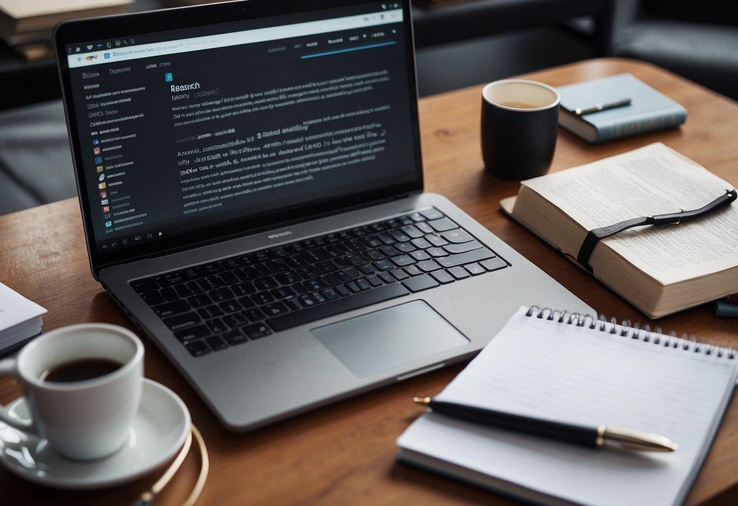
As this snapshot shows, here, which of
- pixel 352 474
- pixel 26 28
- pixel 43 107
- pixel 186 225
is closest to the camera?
pixel 352 474

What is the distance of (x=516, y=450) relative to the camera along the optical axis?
660 millimetres

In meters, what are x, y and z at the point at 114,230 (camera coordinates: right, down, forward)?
(-0.28, -0.03, 0.87)

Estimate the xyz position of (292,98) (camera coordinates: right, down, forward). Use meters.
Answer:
(-0.09, -0.19, 0.95)

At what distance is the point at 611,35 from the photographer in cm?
242

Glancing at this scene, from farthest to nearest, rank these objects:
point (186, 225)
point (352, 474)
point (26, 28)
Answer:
point (26, 28) → point (186, 225) → point (352, 474)

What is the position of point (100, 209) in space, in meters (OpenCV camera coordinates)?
(-0.29, -0.05, 0.86)

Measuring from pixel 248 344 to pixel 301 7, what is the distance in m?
0.42

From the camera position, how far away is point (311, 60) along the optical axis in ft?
3.13

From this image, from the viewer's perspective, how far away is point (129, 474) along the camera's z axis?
24.2 inches

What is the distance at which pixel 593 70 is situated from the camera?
1482 mm

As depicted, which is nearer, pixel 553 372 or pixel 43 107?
pixel 553 372

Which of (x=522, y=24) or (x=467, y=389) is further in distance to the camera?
(x=522, y=24)

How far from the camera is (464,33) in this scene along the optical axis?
2.16 m

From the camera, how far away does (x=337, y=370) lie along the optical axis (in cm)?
76

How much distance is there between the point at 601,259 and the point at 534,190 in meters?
0.14

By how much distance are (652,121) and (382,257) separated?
594 mm

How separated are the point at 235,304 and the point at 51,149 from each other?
125 centimetres

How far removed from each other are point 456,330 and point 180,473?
1.03ft

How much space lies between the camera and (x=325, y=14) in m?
0.96

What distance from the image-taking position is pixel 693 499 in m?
0.64

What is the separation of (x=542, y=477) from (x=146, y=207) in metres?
0.52

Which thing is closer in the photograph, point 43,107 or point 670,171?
point 670,171
